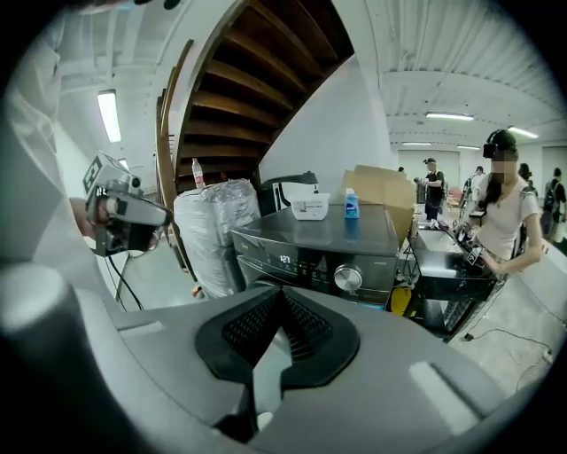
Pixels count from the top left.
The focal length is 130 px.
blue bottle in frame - yes
